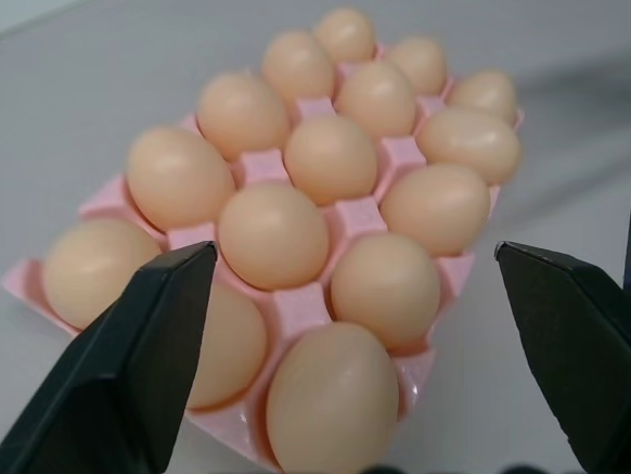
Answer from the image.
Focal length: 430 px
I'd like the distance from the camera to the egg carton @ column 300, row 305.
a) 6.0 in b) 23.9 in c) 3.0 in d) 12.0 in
a)
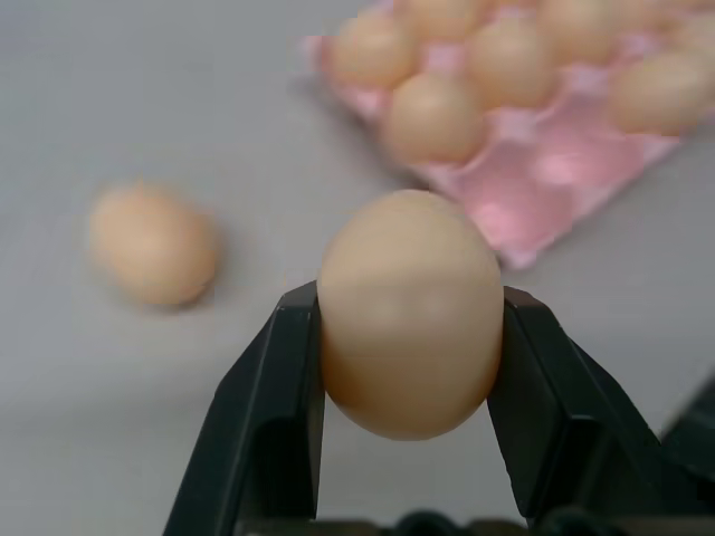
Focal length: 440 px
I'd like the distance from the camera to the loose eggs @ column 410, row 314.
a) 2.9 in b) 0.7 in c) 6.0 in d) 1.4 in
a)
